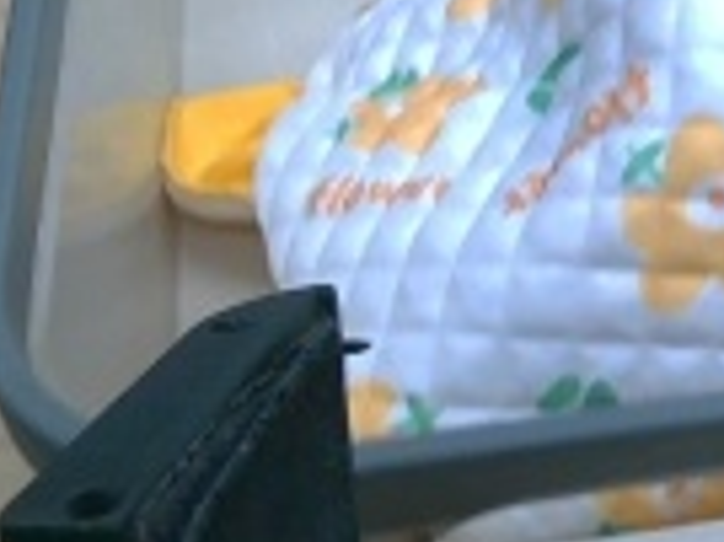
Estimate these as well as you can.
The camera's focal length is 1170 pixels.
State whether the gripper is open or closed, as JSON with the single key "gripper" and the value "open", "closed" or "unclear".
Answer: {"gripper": "unclear"}
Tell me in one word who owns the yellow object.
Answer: Unknown
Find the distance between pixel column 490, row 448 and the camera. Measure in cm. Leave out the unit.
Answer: 14.3
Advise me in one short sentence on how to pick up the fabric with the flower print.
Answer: Pinch a loose edge or fold of the fabric and lift it slowly so it doesn't drag other things along.
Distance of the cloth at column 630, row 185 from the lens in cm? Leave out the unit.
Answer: 17.5
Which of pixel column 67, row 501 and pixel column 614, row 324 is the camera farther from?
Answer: pixel column 614, row 324
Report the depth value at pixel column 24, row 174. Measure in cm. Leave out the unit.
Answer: 18.6
